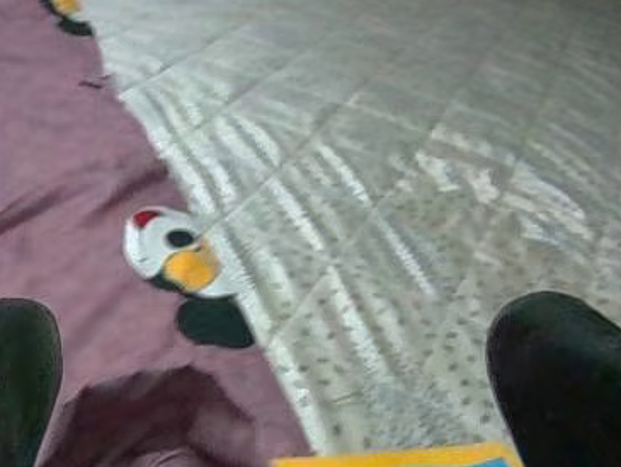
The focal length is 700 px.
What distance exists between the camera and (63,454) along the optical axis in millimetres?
249

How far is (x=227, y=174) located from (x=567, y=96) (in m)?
0.56

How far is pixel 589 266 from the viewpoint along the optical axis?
0.62 meters

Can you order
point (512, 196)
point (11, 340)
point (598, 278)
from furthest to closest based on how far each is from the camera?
point (512, 196) → point (598, 278) → point (11, 340)

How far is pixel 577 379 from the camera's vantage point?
82mm

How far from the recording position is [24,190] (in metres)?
0.47

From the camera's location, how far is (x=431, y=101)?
84.2cm

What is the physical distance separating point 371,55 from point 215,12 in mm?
211

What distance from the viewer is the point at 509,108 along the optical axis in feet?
2.88

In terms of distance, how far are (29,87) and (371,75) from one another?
16.39 inches

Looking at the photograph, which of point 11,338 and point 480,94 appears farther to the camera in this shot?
point 480,94

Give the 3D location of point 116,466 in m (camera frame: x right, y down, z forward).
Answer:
(-0.084, 0.101, 0.289)

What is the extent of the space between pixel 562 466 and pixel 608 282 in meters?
0.56

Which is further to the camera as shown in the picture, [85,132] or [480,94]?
[480,94]

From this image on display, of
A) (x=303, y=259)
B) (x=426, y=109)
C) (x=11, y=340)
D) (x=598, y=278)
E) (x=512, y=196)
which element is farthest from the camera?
(x=426, y=109)

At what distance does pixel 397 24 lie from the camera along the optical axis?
1055mm

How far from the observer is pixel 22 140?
1.731 ft

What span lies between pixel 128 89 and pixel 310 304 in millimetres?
337

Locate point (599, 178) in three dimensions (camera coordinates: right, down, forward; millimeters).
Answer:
(299, -56, 772)

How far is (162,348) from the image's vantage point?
0.39 m

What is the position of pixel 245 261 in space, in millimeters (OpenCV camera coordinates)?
(-48, 21, 510)

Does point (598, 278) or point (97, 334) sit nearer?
point (97, 334)

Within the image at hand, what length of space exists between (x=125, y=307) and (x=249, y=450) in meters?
0.17
